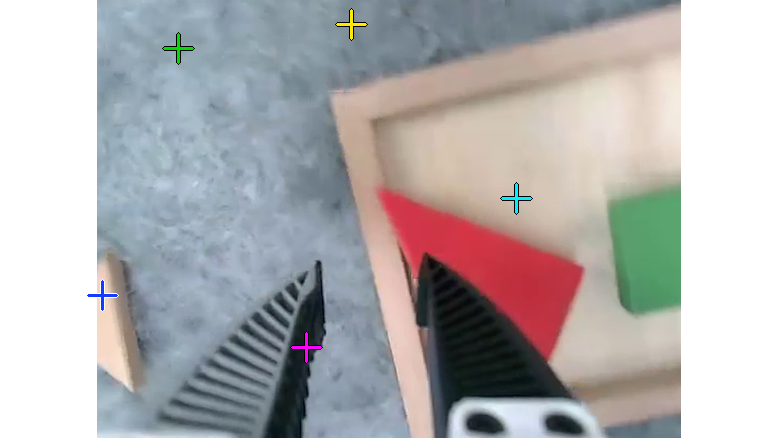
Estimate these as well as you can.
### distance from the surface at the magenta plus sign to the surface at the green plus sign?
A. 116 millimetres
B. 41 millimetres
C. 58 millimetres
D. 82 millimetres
D. 82 millimetres

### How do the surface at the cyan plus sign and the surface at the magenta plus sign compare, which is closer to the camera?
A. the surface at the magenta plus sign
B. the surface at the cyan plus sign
A. the surface at the magenta plus sign

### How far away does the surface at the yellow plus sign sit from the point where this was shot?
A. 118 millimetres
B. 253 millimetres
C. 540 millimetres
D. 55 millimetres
A. 118 millimetres

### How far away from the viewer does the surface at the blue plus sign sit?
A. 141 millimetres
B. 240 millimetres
A. 141 millimetres

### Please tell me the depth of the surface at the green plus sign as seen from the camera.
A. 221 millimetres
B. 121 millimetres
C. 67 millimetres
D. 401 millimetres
B. 121 millimetres

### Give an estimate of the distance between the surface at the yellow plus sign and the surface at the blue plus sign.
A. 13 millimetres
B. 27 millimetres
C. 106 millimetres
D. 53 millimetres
C. 106 millimetres

